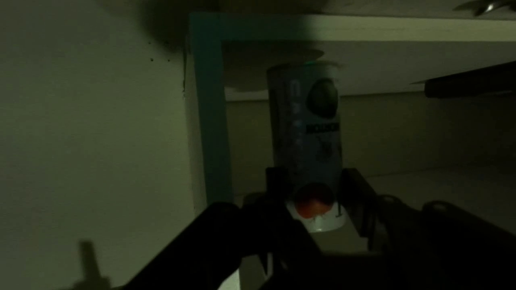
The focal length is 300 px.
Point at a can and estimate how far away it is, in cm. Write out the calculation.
Pixel: (303, 83)
Opposite edges: (273, 148), (340, 145)
Size in pixels = sqrt((340 - 273)**2 + (148 - 145)**2) = 67 px
Real size ~ 3.6 cm
Distance from the camera = focal length * real size / size in pixels = 300 * 3.6 / 67 = 16.1 cm
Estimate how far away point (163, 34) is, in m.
0.48
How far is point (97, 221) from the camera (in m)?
0.50
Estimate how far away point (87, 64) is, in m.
0.47
